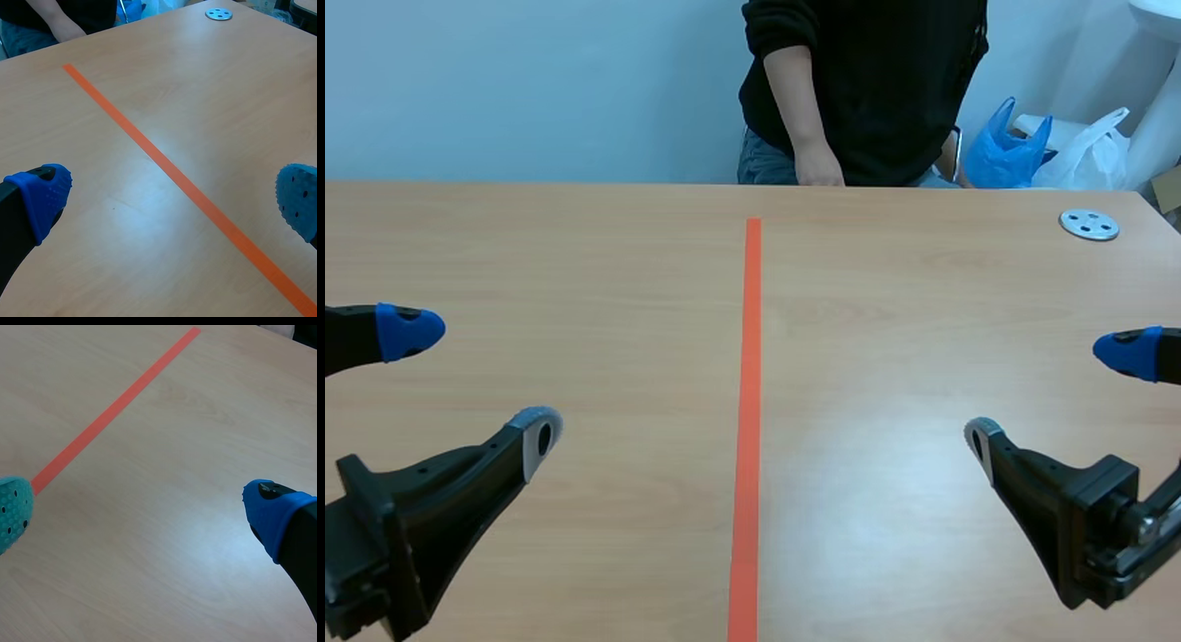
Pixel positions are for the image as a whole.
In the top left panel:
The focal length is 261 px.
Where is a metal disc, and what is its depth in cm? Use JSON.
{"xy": [218, 13], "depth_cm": 68.9}
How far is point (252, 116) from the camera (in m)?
0.45
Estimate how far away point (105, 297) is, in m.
0.27
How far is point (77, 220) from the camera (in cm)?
32.1
